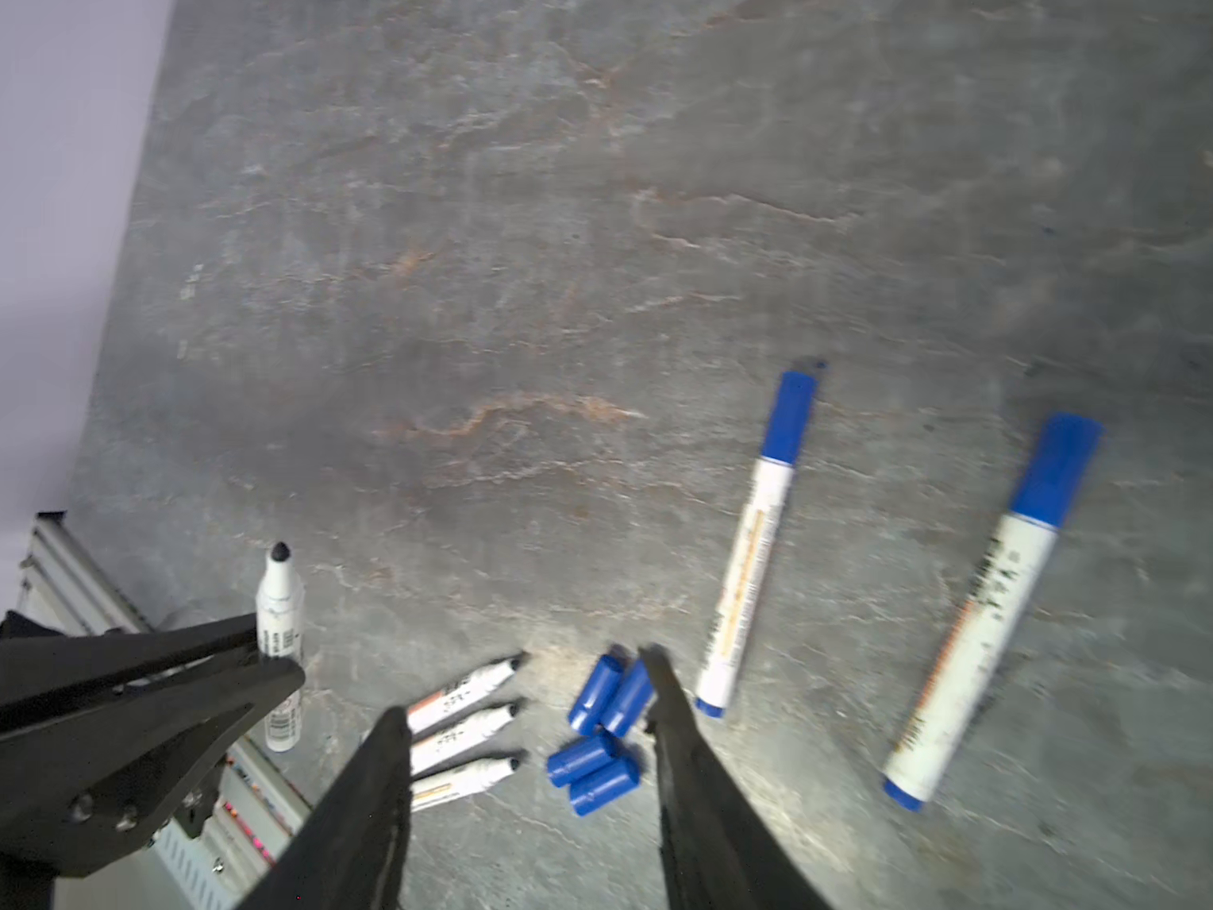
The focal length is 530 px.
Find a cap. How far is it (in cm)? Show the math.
Position in the image: (605, 676)
Endpoints: (576, 731), (615, 658)
Size in pixels = sqrt((615 - 576)^2 + (731 - 658)^2) = 83 px
Actual size: about 3.7 cm
Distance from the camera = focal length * actual size / size in pixels = 530 * 3.7 / 83 = 23.6 cm
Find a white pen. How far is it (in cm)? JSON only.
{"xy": [478, 775], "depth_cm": 27.8}
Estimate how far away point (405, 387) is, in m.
0.339
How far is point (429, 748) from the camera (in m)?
0.293
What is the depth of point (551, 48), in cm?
30.0
